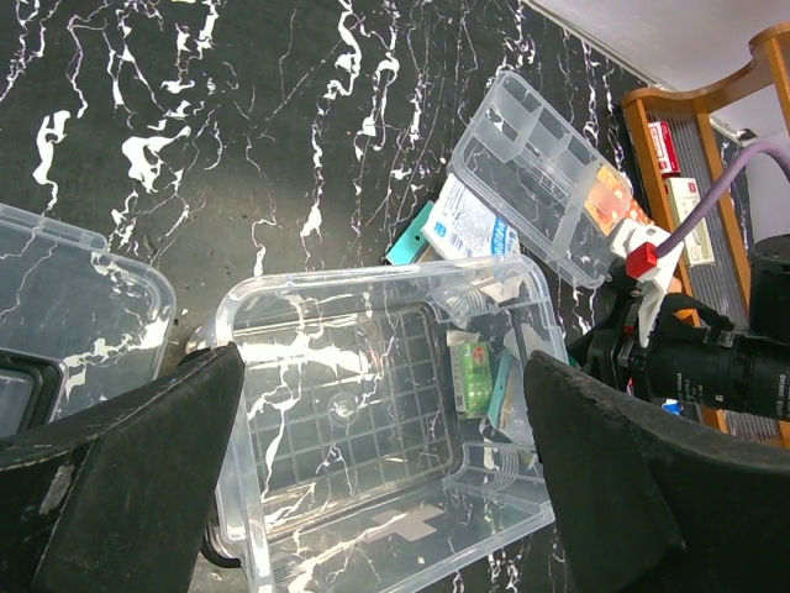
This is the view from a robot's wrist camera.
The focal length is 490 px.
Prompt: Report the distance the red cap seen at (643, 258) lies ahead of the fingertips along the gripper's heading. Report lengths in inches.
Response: 5.4 inches

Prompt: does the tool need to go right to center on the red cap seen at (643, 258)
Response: yes

